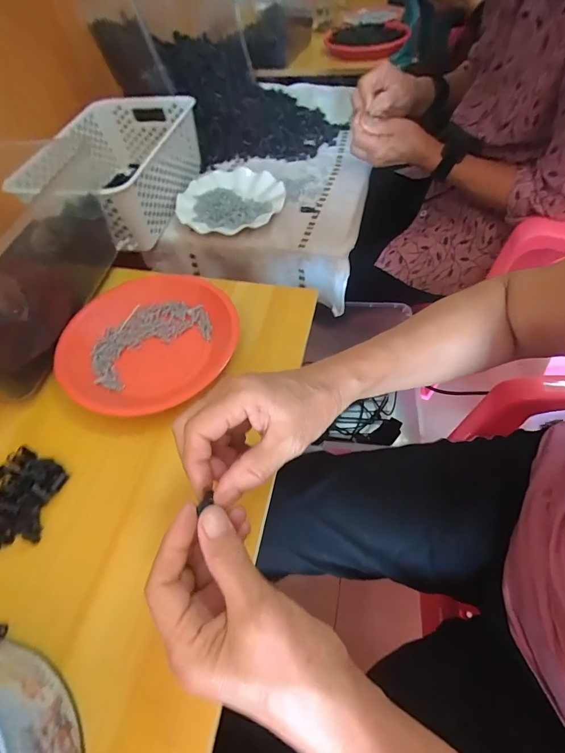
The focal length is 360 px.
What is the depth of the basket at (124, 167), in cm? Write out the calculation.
Edge pixels: (7, 177), (194, 177)
Physical size ≈ 32.8 cm
Size in pixels = 194 - 7 = 187 px
Depth = focal length · physical size / size in pixels = 360 · 32.8 / 187 = 63.1 cm
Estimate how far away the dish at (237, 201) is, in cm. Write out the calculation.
Edge pixels: (175, 210), (286, 193)
Physical size ≈ 19.8 cm
Size in pixels = √((286 - 175)² + (210 - 193)²) = 112 px
Depth = focal length · physical size / size in pixels = 360 · 19.8 / 112 = 63.6 cm
